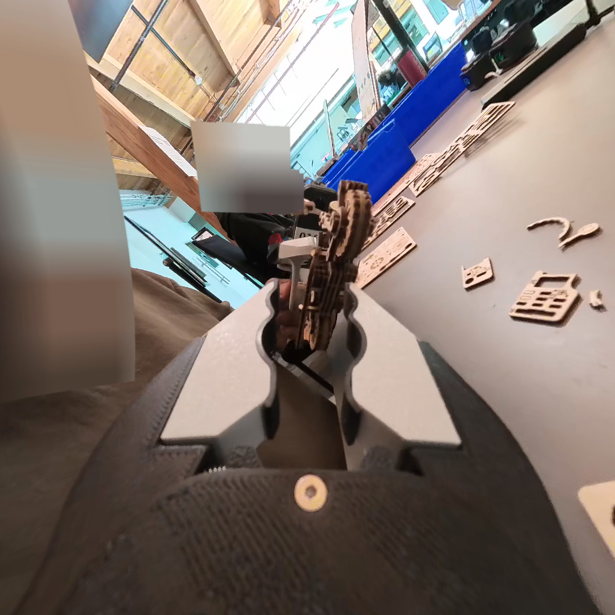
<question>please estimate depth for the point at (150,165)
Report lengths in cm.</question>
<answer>184.7 cm.</answer>
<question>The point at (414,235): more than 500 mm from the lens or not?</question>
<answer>Nope.</answer>
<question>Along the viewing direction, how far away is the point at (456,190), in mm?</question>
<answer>356 mm.</answer>
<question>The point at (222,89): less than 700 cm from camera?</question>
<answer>Yep.</answer>
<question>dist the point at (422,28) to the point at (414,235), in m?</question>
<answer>5.687 m.</answer>
